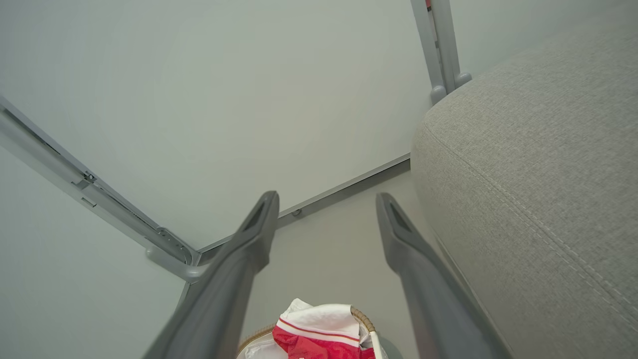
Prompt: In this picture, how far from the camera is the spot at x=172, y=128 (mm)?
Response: Looks like 649 millimetres.

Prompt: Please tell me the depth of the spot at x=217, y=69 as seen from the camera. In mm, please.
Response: It's about 579 millimetres away.

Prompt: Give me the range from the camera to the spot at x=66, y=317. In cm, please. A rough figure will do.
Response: Somewhere near 48 centimetres.

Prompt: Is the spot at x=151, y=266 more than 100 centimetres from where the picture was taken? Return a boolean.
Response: false

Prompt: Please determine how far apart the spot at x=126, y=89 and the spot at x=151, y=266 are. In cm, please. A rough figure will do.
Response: Somewhere around 49 centimetres.

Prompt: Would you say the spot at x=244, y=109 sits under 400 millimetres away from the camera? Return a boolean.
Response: false

